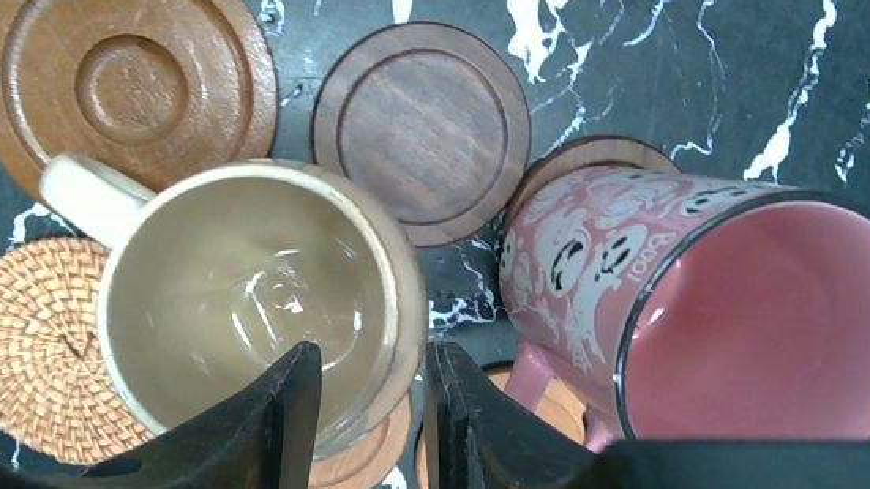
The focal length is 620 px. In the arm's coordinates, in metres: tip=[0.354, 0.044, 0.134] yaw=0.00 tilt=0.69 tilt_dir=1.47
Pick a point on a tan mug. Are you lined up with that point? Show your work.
Tan mug: pixel (255, 259)
Where the gripper would land if lowered vertically: (361, 302)
Error right in the image ~ -0.035 m
Error up in the image ~ 0.012 m
Image right, in the arm's axes = (cos(yaw), sin(yaw)) = (cos(0.00), sin(0.00)) = (1.000, 0.000)
Image up, in the arm's axes = (-sin(yaw), cos(yaw)) = (0.000, 1.000)
Move = error right * image right + error up * image up = -0.035 * (1.000, 0.000) + 0.012 * (0.000, 1.000) = (-0.035, 0.012) m
Target = tip + move = (0.354, 0.044) + (-0.035, 0.012) = (0.319, 0.056) m
Length of the move = sqrt((-0.035)**2 + 0.012**2) = 0.037 m
Lined up (within 0.02 m)? 0.037 >= 0.02, so no
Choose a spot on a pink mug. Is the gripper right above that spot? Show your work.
Pink mug: pixel (708, 308)
Where the gripper would land if lowered vertically: (361, 302)
Error right in the image ~ 0.139 m
Error up in the image ~ -0.012 m
Image right, in the arm's axes = (cos(yaw), sin(yaw)) = (cos(0.00), sin(0.00)) = (1.000, 0.000)
Image up, in the arm's axes = (-sin(yaw), cos(yaw)) = (0.000, 1.000)
Move = error right * image right + error up * image up = 0.139 * (1.000, 0.000) + (-0.012) * (0.000, 1.000) = (0.139, -0.012) m
Target = tip + move = (0.354, 0.044) + (0.139, -0.012) = (0.493, 0.032) m
Length of the move = sqrt(0.139**2 + (-0.012)**2) = 0.140 m
Lined up (within 0.02 m)? 0.140 >= 0.02, so no
